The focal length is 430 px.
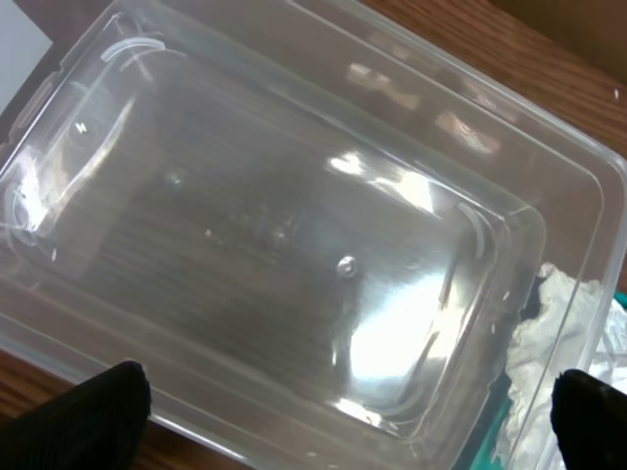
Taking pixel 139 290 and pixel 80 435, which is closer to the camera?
pixel 80 435

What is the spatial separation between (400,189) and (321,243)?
0.209ft

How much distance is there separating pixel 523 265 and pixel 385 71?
15.8 cm

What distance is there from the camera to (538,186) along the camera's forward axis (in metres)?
0.24

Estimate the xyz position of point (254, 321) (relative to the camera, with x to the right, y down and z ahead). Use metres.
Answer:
(-0.035, 0.053, 0.263)

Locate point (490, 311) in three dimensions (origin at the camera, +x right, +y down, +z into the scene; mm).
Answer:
(117, 51, 270)

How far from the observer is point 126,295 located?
26.2 centimetres

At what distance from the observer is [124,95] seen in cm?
27.9

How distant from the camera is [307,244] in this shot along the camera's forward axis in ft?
0.89

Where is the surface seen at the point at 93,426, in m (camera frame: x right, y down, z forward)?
(-0.039, 0.034, 0.079)

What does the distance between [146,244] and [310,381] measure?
0.424 ft

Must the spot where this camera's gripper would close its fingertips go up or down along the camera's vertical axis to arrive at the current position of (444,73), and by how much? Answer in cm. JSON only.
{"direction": "up", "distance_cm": 10.9}

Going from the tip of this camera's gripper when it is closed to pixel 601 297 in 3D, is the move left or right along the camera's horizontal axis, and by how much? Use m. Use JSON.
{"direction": "right", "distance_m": 0.116}

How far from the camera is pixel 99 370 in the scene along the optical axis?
0.16m

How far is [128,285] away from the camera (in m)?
0.26

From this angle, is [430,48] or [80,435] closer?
[80,435]

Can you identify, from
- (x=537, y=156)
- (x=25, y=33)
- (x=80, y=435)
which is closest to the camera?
(x=80, y=435)

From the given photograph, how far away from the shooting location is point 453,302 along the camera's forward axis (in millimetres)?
271

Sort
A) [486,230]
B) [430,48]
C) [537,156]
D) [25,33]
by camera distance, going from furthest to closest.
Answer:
1. [486,230]
2. [25,33]
3. [537,156]
4. [430,48]

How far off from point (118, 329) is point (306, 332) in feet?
0.36

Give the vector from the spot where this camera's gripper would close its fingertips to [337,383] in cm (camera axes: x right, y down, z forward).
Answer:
(0.7, 5.7, 16.6)

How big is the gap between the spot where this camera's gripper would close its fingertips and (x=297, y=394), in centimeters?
17.6

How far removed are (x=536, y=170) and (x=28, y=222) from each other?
0.29 m

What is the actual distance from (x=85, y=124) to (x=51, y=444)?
9.82 inches

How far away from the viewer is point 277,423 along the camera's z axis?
0.839ft

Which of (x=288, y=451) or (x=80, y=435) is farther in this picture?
(x=288, y=451)

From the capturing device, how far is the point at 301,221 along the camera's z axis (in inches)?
10.76
